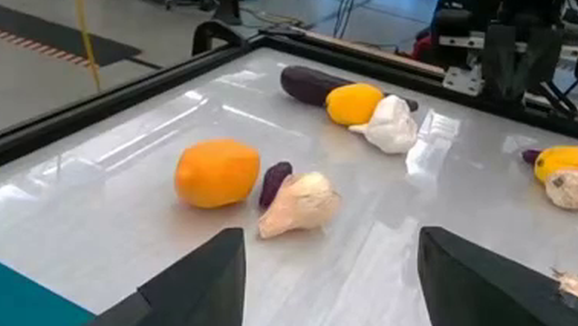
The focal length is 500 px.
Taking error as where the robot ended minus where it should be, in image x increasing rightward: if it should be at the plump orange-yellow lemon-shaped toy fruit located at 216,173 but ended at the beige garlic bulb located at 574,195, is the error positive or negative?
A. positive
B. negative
A.
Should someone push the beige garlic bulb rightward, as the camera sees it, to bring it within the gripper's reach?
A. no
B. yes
A.
